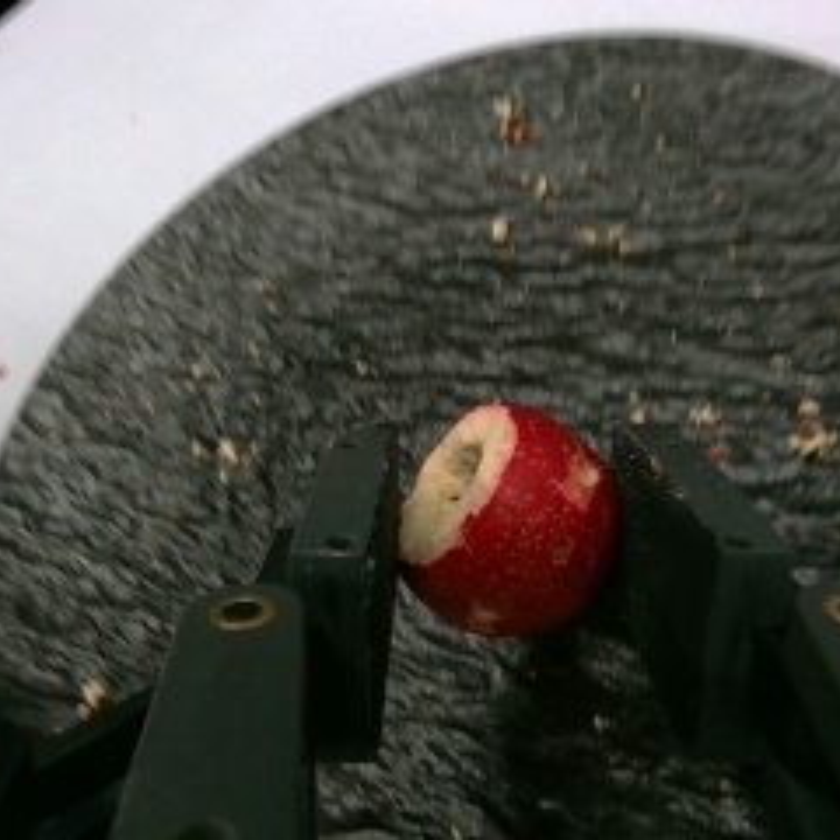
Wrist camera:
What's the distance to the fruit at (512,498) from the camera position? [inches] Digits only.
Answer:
3
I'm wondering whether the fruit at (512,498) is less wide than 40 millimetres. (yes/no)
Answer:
yes
